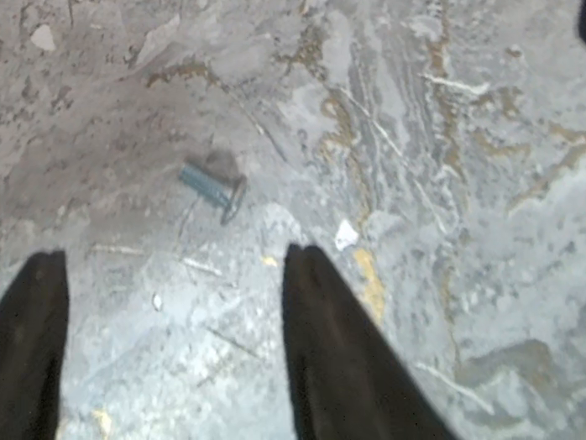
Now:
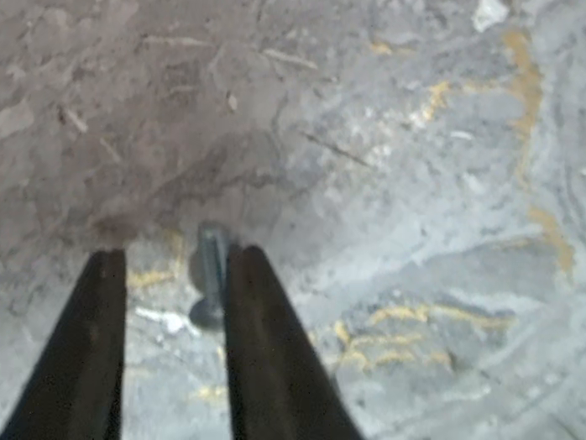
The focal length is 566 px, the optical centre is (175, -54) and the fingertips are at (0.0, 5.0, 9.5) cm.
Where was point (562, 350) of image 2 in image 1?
out of view
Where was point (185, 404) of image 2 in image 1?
out of view
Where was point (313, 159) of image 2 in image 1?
[217, 350]
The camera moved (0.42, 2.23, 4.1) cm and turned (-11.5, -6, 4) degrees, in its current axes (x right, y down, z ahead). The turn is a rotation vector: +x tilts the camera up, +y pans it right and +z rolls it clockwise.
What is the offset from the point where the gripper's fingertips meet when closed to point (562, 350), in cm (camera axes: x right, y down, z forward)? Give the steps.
Same point in image 1: out of view, so can't triangulate
Estimated depth ≈ 10.5 cm
Right of the camera ≈ 7.2 cm
Down from the camera ≈ 7.0 cm
From the fingertips = (right, down, depth) - fingertips = (7.2, 7.0, 10.5) - (0.0, 5.0, 9.5) = (7.2, 2.0, 1.0) cm
Would the fingertips close on that exact spot? no
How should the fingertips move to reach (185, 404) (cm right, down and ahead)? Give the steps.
Same point in image 1: out of view, so can't triangulate
Estimated depth ≈ 10.7 cm
Right of the camera ≈ 0.2 cm
Down from the camera ≈ 8.1 cm
From the fingertips = (right, down, depth) - fingertips = (0.2, 8.1, 10.7) - (0.0, 5.0, 9.5) = (0.2, 3.1, 1.2) cm
Would the fingertips close on that exact spot? no
